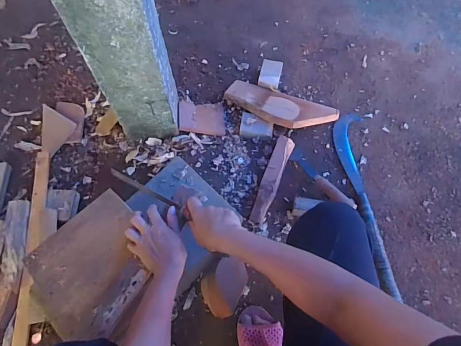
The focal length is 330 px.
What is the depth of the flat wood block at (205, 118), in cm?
101.5
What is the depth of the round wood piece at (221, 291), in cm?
80.2
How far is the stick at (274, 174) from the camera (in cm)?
94.6
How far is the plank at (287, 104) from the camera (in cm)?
103.2
